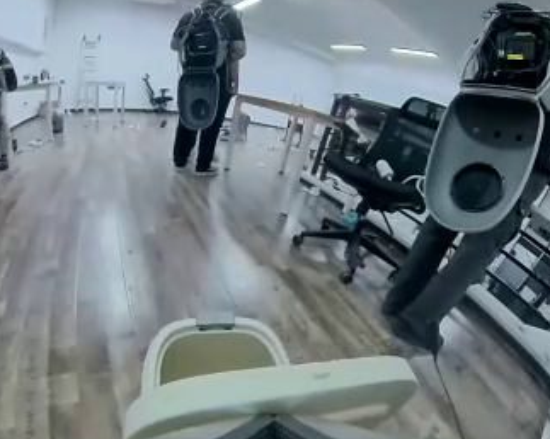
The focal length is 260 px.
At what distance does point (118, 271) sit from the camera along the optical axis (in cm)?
99.3

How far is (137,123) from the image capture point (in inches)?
183.18

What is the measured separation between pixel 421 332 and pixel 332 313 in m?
0.43

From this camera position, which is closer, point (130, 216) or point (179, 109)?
point (130, 216)

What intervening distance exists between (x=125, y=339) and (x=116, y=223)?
83.5 centimetres

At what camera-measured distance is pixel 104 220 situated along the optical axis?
1.34 metres

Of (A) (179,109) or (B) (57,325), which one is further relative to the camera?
(A) (179,109)

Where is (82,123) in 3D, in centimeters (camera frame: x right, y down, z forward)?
(-344.7, -195.8, 415.3)

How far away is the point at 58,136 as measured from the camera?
10.098 feet

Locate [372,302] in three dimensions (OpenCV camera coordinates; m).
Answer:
(0.508, 0.409, 1.236)

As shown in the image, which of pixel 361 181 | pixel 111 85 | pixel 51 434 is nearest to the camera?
pixel 51 434

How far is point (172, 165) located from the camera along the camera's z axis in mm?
2525

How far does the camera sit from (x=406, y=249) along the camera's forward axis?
1960 mm

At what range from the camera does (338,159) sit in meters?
1.36

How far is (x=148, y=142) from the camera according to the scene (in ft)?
10.91

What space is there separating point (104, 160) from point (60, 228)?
1.41 meters

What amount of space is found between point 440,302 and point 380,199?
0.58 metres

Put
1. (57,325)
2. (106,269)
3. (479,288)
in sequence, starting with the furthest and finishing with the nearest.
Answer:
(479,288)
(106,269)
(57,325)

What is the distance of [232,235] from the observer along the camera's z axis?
1.51 m

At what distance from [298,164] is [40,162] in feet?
8.04

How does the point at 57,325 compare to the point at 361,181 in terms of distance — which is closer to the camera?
the point at 57,325

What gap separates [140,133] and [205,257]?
3491 mm

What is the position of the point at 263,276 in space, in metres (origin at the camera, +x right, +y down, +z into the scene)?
(-0.057, 0.270, 1.208)
